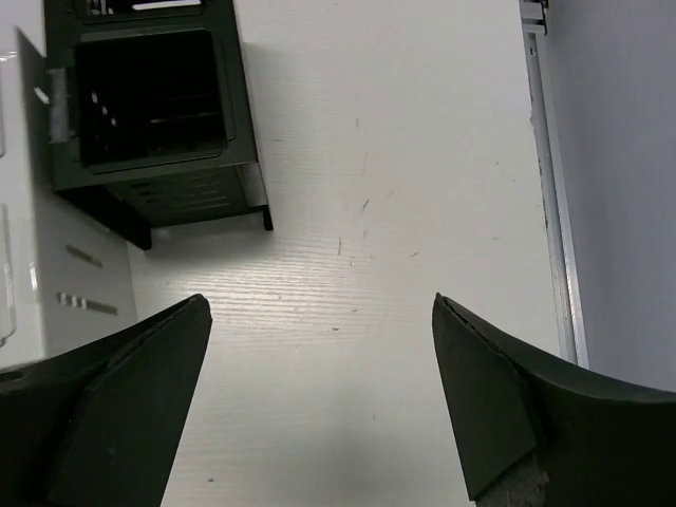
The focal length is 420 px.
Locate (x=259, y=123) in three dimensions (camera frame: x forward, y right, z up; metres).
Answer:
(0.369, -0.071, 0.122)

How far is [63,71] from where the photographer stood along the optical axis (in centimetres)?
22.3

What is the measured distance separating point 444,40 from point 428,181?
0.15 metres

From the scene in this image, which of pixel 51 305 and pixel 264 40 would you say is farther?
pixel 264 40

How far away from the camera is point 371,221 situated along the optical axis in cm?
35.9

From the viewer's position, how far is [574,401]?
0.06 metres

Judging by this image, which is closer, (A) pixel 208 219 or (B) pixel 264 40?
(A) pixel 208 219

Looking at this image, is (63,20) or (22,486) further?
(63,20)

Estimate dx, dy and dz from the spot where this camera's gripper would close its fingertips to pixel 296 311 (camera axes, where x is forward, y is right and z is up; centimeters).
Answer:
(18.6, -2.8, -2.5)

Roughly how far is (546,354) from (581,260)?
340 millimetres

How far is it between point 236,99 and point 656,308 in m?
0.35

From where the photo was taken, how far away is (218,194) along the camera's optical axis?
28.2 cm

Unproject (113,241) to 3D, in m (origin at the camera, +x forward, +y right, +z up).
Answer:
(0.305, -0.167, 0.013)

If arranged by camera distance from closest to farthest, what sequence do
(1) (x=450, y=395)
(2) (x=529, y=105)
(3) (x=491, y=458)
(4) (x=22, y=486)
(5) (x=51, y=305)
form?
(4) (x=22, y=486)
(3) (x=491, y=458)
(1) (x=450, y=395)
(5) (x=51, y=305)
(2) (x=529, y=105)

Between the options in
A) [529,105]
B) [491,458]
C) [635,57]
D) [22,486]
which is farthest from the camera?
[529,105]

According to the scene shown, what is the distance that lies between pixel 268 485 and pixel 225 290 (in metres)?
0.15

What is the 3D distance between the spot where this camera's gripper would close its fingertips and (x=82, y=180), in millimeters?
151

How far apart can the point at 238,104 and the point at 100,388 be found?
0.604 feet

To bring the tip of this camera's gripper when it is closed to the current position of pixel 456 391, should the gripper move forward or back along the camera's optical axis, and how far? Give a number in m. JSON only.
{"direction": "back", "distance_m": 0.028}

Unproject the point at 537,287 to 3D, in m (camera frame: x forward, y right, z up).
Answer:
(0.360, 0.174, -0.025)

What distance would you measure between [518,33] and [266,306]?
0.37m

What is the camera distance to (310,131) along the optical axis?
1.219ft

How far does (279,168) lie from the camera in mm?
361

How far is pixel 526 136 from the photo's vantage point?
0.39m

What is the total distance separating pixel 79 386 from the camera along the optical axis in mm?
75

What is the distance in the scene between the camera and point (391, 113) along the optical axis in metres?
0.38

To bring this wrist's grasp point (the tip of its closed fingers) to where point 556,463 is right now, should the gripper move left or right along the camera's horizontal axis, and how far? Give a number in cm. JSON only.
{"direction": "right", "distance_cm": 4.2}
